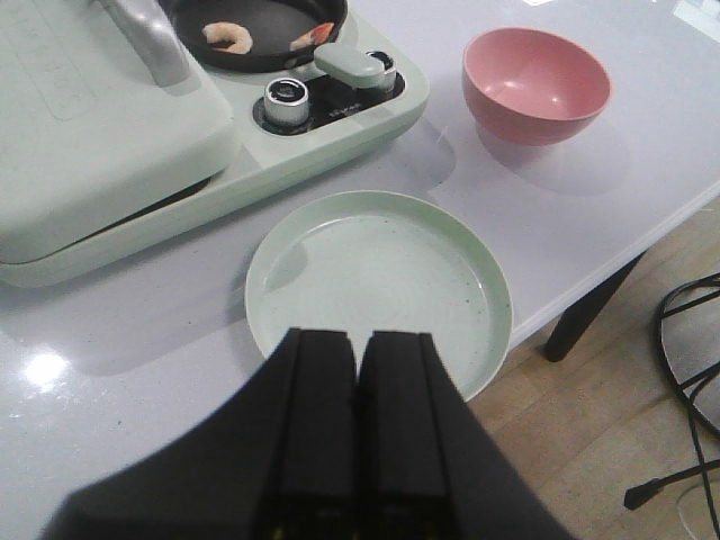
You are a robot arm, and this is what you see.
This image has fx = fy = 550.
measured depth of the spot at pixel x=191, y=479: 7 cm
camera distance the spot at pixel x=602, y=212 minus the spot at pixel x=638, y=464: -69 cm
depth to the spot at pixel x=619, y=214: 49 cm
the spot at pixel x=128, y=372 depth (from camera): 35 cm
